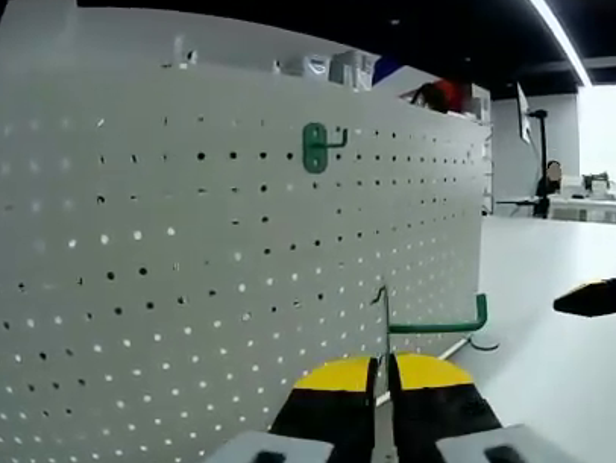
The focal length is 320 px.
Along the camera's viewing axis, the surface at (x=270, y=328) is 27.5 centimeters out.
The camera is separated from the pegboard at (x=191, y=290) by 23.4 centimeters.
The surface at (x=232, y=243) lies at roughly 24.8 centimeters from the camera.
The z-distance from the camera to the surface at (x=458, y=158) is 40.9 centimeters.
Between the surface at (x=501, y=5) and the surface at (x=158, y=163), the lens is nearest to the surface at (x=158, y=163).
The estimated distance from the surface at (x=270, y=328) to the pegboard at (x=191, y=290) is 8.0 centimeters.
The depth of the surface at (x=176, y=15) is 218.7 centimeters.
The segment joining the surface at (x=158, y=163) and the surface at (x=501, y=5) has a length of 383.5 centimeters.
